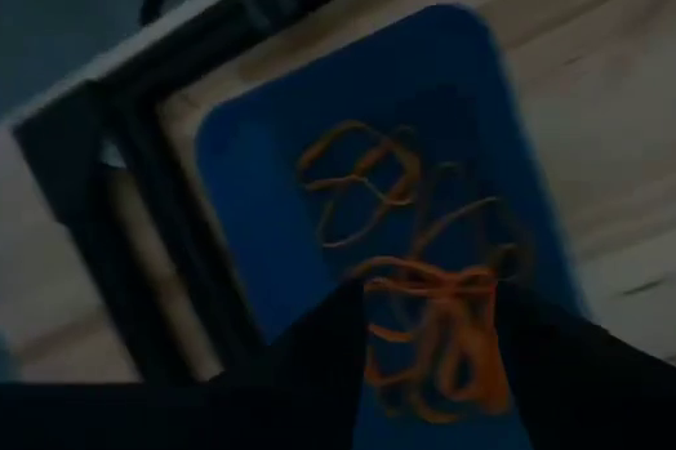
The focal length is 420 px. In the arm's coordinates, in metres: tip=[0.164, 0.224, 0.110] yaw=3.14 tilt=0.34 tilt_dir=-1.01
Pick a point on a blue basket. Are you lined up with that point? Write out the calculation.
Blue basket: at (462, 117)
Going straight down, the gripper lands at: (458, 254)
Error right in the image ≈ 0.002 m
Error up in the image ≈ 0.070 m
Image right, in the arm's axes = (cos(yaw), sin(yaw)) = (cos(3.14), sin(3.14)) = (-1.000, 0.002)
Image up, in the arm's axes = (-sin(yaw), cos(yaw)) = (-0.002, -1.000)
Move = error right * image right + error up * image up = 0.002 * (-1.000, 0.002) + 0.070 * (-0.002, -1.000) = (-0.002, -0.070) m
New position = tip + move = (0.164, 0.224) + (-0.002, -0.070) = (0.162, 0.154) m
Length of the move = sqrt((-0.002)^2 + (-0.070)^2) = 0.070 m
Lined up (within 0.02 m)? 0.070 >= 0.02, so no
